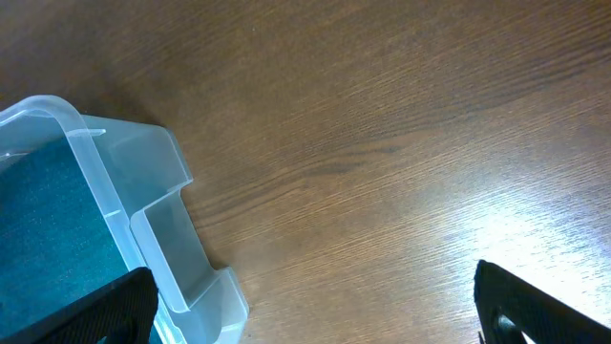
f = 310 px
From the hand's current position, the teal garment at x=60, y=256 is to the left.
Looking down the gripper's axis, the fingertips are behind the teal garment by 0.131 meters.
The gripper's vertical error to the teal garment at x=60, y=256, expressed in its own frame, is 0.101 meters down.
